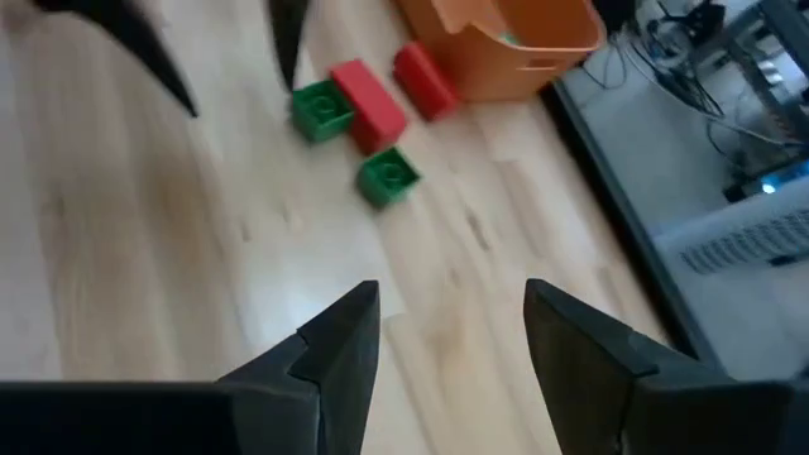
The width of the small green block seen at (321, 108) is 3.8 centimeters.
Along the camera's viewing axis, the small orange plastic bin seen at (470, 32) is 29.3 centimeters out.
